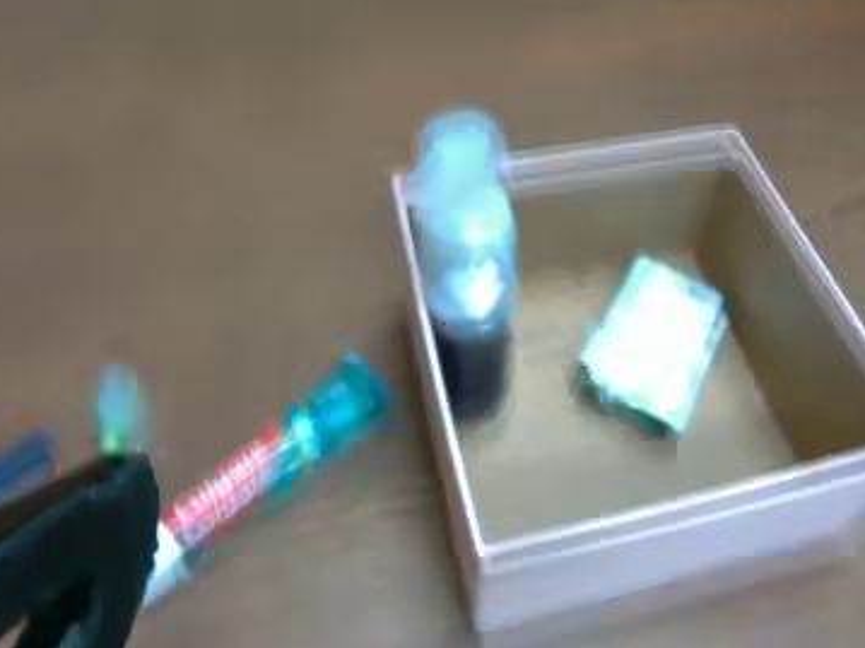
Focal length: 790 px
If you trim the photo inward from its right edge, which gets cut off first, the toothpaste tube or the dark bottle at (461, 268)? the dark bottle
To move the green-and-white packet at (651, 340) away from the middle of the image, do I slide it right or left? right
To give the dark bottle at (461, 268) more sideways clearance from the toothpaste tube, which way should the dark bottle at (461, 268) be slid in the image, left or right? right
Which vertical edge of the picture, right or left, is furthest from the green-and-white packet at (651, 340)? left
